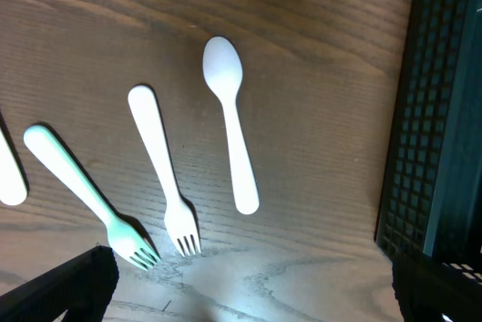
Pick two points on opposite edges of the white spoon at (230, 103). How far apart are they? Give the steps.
True size ≈ 15.9 cm
Endpoints: (214, 38), (256, 209)
Size in pixels = √((256 − 214)² + (209 − 38)²) = 176 px
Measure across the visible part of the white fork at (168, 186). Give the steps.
True size ≈ 16.0 cm
Endpoints: (135, 86), (190, 253)
Size in pixels = √((190 − 135)² + (253 − 86)²) = 176 px
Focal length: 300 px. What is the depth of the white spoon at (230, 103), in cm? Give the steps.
Depth = focal length × true size / size in pixels = 300 × 15.9 / 176 = 27.1 cm
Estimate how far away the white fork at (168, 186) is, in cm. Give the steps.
Depth = focal length × true size / size in pixels = 300 × 16.0 / 176 = 27.3 cm
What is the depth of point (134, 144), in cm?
26.2
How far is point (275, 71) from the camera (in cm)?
26.9
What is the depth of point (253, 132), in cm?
27.4
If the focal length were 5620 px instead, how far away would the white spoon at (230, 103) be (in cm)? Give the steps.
Depth = focal length × true size / size in pixels = 5620 × 15.9 / 176 = 507.7 cm
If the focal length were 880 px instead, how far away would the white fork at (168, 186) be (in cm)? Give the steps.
Depth = focal length × true size / size in pixels = 880 × 16.0 / 176 = 80.0 cm
